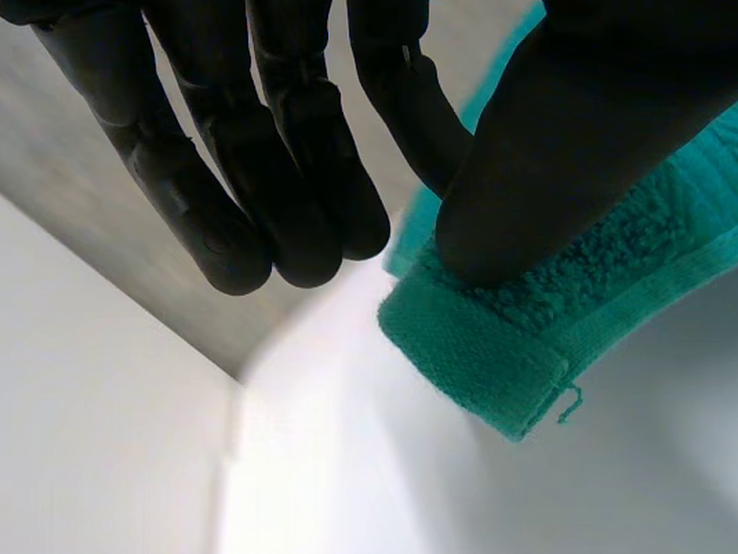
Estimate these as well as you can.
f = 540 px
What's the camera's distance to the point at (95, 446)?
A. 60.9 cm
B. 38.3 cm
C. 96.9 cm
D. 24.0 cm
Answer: B.
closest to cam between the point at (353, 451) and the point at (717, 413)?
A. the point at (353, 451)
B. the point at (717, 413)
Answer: B.
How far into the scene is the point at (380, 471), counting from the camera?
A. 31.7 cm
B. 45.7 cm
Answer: A.
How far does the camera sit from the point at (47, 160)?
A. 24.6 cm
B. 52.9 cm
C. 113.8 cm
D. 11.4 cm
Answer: B.
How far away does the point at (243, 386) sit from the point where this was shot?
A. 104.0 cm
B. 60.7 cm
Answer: B.
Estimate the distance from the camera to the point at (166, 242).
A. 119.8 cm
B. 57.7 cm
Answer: B.
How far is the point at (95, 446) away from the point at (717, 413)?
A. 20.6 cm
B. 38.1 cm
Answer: B.
